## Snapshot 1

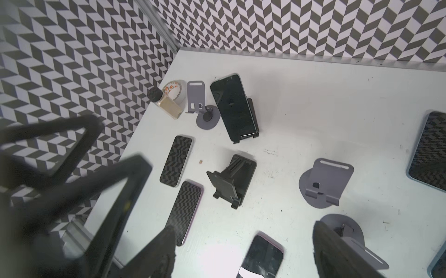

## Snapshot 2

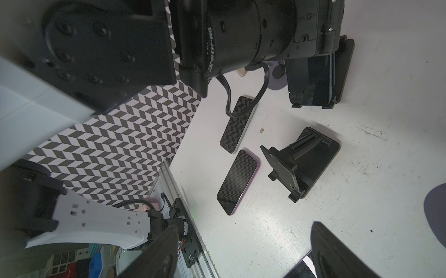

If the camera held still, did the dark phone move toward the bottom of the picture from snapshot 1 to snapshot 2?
yes
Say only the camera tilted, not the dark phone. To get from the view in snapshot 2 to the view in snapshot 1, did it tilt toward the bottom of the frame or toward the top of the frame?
toward the bottom of the frame
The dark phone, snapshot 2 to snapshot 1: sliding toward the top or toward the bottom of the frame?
toward the top
